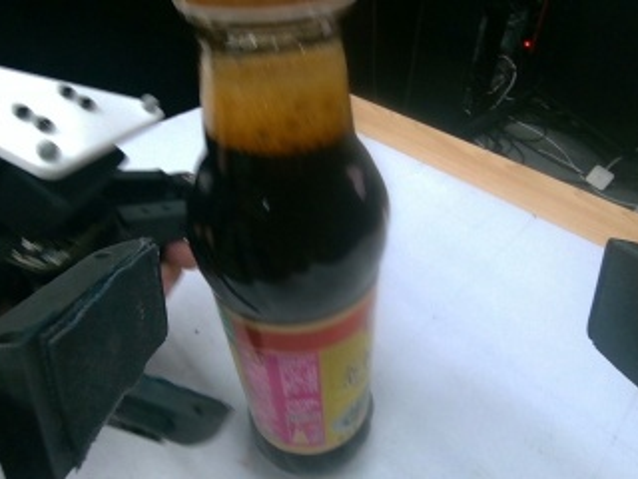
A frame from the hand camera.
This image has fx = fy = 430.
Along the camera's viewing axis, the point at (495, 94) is 1.71 m out.
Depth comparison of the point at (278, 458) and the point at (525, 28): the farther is the point at (525, 28).
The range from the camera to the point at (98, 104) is 0.14 m.
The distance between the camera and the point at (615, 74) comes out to 1.44 m.
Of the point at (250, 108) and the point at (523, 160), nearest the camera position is the point at (250, 108).
